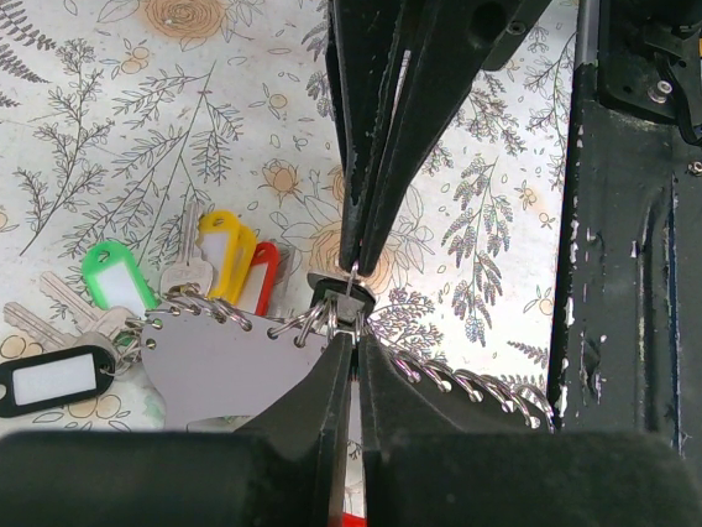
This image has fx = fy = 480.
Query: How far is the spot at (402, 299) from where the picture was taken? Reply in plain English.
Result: From the viewpoint of this photo, the spot at (402, 299) is 23 centimetres away.
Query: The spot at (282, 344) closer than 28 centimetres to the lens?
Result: yep
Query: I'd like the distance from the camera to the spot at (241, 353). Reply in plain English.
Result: In this image, the depth of the spot at (241, 353) is roughly 17 centimetres.
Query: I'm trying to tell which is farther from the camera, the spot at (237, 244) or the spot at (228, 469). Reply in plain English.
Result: Of the spot at (237, 244) and the spot at (228, 469), the more remote from the camera is the spot at (237, 244).
